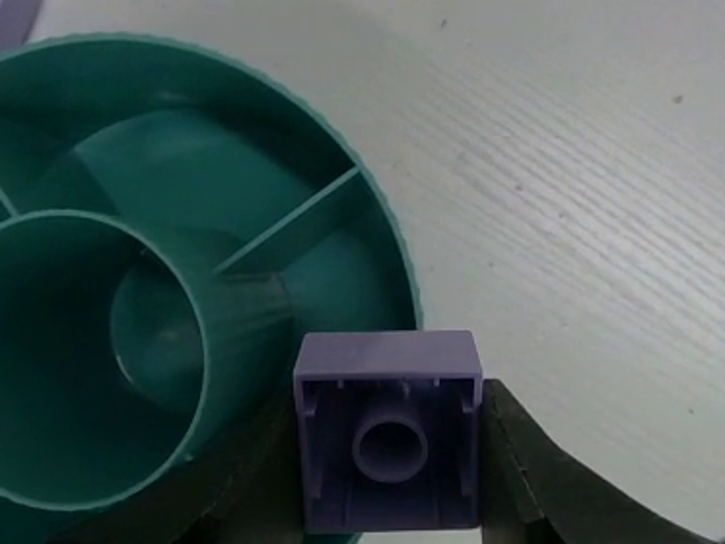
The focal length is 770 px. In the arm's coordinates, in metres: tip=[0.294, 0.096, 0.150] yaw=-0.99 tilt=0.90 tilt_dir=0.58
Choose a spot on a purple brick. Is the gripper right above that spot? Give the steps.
Purple brick: at (389, 401)
Spot straight below the gripper: (395, 400)
Gap right in the picture ≈ 0.000 m
Gap up in the picture ≈ 0.001 m
Picture right, in the arm's axes = (cos(yaw), sin(yaw)) = (cos(-0.99), sin(-0.99)) = (0.549, -0.836)
Picture up, in the arm's axes = (-sin(yaw), cos(yaw)) = (0.836, 0.549)
Move = gap right × picture right + gap up × picture up = 0.000 × (0.549, -0.836) + 0.001 × (0.836, 0.549) = (0.001, 0.001) m
Goal = tip + move = (0.294, 0.096) + (0.001, 0.001) = (0.295, 0.097) m
Length of the move = √(0.001² + 0.001²) = 0.001 m
Lined up (within 0.02 m)? 0.001 < 0.02, so yes
